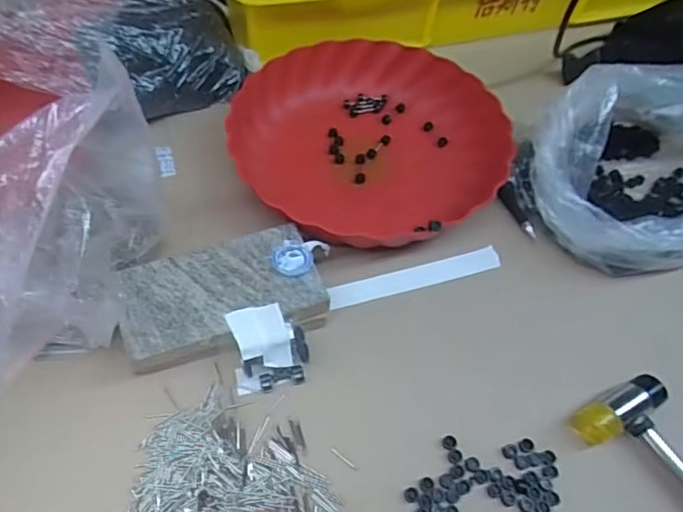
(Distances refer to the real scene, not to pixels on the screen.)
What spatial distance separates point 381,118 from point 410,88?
0.149ft

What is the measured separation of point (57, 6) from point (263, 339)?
354mm

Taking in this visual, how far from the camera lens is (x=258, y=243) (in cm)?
42.0

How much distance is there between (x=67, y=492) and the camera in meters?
0.334

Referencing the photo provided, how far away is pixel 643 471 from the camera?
0.392 meters

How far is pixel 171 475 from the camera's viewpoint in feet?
1.134

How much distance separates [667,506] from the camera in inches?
15.10

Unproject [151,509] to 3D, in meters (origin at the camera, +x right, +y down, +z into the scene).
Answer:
(-0.122, 0.162, 0.335)

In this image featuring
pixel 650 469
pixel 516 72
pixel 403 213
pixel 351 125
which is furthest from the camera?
pixel 516 72

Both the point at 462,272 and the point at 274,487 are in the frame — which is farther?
the point at 462,272

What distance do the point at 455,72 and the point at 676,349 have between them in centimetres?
43.8

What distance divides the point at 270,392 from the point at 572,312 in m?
0.279

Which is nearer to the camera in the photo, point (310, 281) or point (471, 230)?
point (310, 281)

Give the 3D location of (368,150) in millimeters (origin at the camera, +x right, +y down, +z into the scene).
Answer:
(23, -100, 529)

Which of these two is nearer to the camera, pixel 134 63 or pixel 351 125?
pixel 134 63

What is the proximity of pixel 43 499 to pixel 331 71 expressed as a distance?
0.460 meters

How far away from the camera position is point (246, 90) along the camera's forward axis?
510mm

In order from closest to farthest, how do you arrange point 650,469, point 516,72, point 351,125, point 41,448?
point 41,448
point 650,469
point 351,125
point 516,72

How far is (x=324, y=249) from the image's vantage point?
42.8 centimetres

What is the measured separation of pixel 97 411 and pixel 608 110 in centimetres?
43.2

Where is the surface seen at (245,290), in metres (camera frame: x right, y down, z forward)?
(-0.072, 0.025, 0.396)

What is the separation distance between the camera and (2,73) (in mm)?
450

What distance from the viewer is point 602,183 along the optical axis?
536 mm
